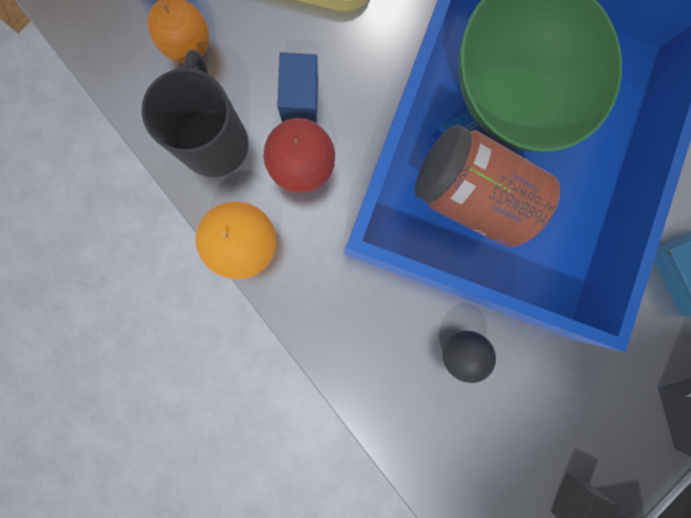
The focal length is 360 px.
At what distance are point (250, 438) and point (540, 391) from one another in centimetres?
85.4

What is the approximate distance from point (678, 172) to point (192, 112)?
0.532 meters

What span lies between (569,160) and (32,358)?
1343 millimetres

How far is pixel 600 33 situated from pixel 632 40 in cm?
13.6

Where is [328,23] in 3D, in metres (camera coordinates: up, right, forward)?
(0.289, -0.021, 0.443)

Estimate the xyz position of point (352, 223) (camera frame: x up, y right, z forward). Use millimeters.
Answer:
(42, 9, 429)

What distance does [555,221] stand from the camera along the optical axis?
0.438 meters

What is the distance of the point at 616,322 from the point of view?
1.207 feet

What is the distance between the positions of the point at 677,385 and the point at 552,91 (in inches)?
14.96

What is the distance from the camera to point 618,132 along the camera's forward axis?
448mm

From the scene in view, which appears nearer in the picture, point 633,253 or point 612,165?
point 633,253

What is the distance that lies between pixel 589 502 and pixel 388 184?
41.1 centimetres

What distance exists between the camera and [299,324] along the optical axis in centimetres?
41.9

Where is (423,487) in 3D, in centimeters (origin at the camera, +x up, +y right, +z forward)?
(-26.5, 9.1, 41.4)

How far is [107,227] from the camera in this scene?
1.037m

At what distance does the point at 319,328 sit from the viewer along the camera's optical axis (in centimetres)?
42.0

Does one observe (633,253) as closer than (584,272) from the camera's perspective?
Yes

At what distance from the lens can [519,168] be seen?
1.077 feet

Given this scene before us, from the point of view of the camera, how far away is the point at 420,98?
0.439 metres

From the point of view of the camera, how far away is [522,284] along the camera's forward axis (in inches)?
16.97
